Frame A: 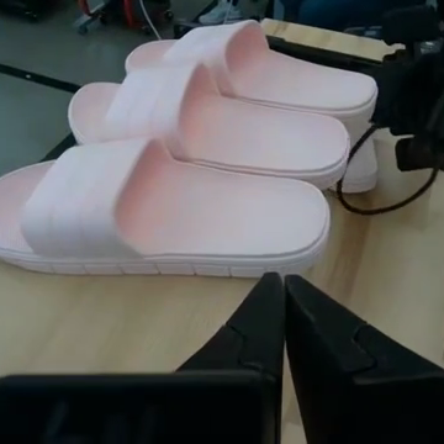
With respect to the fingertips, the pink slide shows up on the left side of the frame.
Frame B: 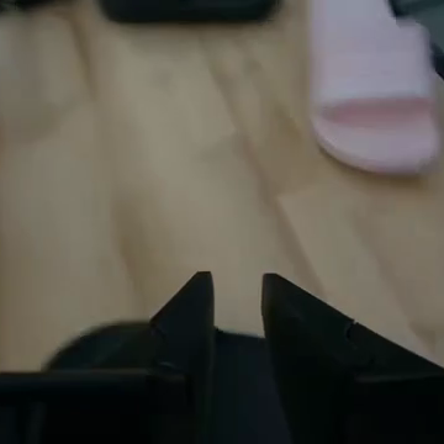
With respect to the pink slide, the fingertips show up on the left side of the frame.
